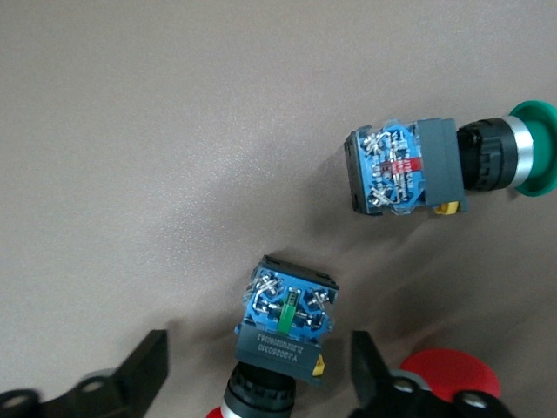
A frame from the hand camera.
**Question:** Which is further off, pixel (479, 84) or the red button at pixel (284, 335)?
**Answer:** pixel (479, 84)

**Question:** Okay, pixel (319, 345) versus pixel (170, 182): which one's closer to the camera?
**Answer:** pixel (319, 345)

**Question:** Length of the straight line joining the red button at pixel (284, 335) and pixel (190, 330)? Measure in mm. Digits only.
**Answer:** 54

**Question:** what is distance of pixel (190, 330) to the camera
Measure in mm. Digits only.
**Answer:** 161

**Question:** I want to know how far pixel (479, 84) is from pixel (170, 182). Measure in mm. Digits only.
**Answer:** 153

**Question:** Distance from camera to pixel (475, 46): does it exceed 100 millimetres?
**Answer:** Yep

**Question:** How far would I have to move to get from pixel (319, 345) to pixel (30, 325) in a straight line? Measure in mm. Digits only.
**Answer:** 139

